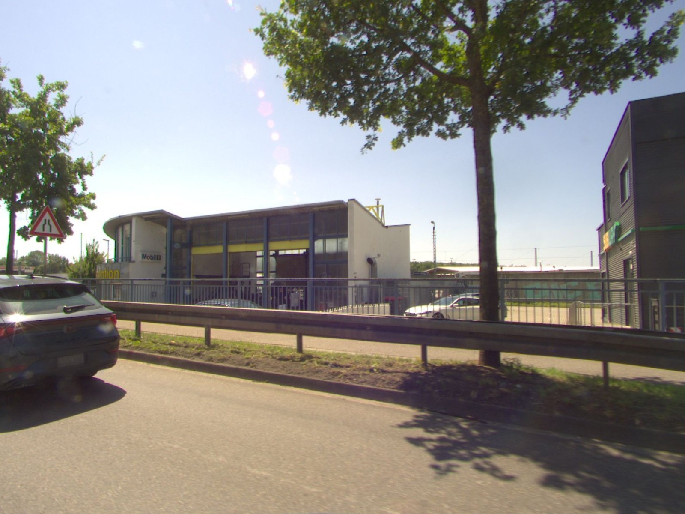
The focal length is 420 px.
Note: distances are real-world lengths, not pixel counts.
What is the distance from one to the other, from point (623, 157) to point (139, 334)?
1657 cm

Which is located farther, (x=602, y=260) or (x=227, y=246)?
(x=227, y=246)

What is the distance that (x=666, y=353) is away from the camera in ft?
13.5

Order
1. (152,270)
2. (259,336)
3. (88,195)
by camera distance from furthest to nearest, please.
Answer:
(152,270), (88,195), (259,336)

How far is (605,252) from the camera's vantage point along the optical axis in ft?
64.2

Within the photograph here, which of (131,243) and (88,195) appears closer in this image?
(88,195)

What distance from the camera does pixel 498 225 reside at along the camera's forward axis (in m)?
5.45

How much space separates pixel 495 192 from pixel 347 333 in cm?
258

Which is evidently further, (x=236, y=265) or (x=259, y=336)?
(x=236, y=265)

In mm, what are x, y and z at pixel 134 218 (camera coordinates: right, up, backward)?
(-13451, 2372, -26401)

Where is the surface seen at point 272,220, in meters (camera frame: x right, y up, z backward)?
(-4.21, 2.10, -24.90)

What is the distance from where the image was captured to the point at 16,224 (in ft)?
37.0

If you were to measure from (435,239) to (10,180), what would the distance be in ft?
162

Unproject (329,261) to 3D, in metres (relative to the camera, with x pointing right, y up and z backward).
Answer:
(-0.76, -0.24, -23.07)

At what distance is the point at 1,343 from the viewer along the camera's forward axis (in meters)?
4.03

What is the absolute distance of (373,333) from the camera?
18.2ft

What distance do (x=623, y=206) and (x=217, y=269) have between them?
1000 inches

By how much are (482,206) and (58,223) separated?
32.4 ft

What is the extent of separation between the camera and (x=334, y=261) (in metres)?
23.0

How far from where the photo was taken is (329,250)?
2314cm

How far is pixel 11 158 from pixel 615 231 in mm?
19847

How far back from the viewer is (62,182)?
10483mm

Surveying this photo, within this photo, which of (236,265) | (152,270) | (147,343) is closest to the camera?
(147,343)
